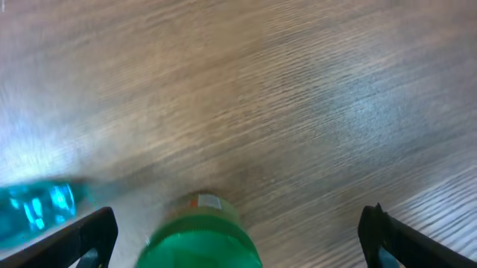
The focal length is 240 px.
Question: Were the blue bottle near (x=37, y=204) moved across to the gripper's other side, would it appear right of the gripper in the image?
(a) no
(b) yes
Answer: (b) yes

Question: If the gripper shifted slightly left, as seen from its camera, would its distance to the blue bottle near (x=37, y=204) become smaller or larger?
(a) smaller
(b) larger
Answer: (a) smaller

